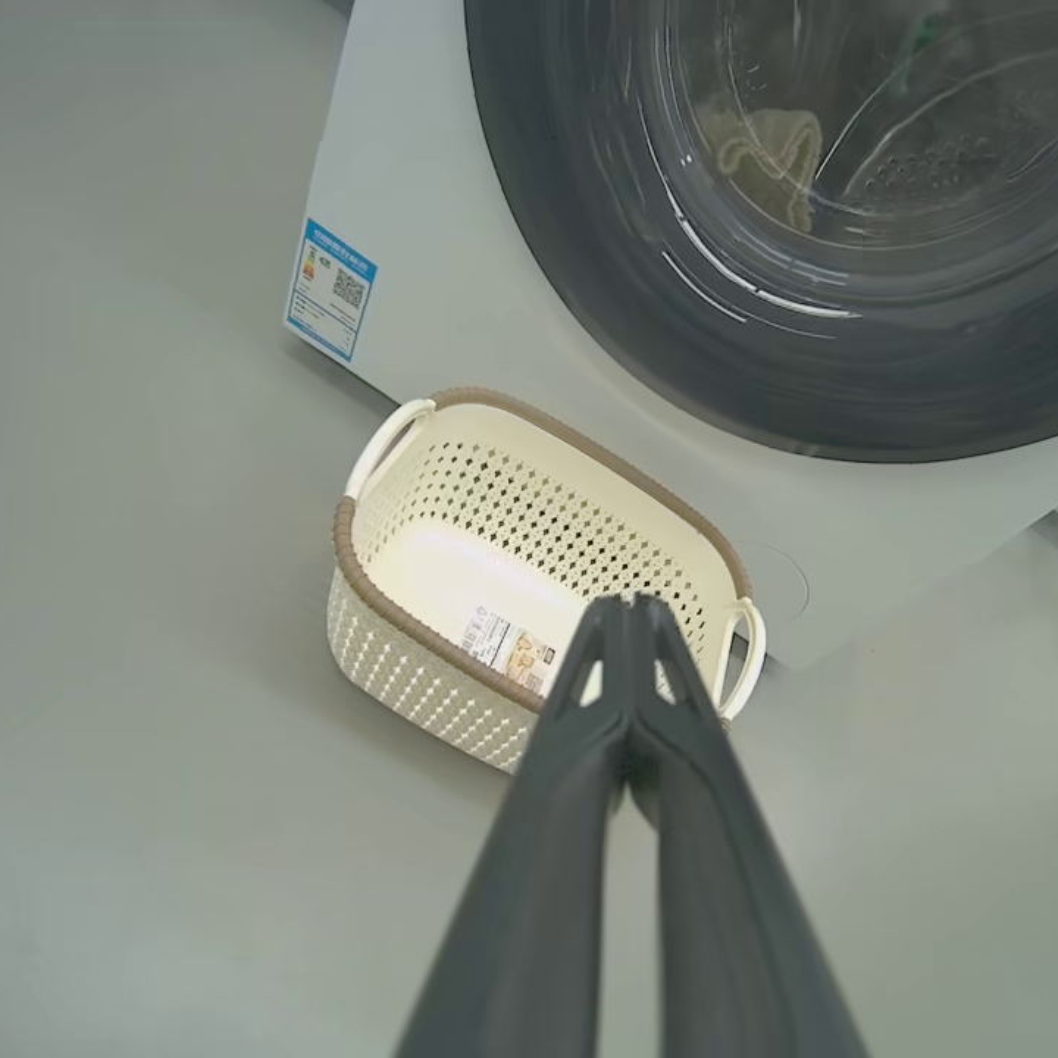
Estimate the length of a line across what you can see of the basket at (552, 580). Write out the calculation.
Physical span ≈ 25.0 cm
Endpoints: (452, 744), (623, 464)
Apparent span = √((623 − 452)² + (744 − 464)²) = 328 px
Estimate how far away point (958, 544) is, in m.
0.563
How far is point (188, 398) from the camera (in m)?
0.593
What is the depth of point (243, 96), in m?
0.895
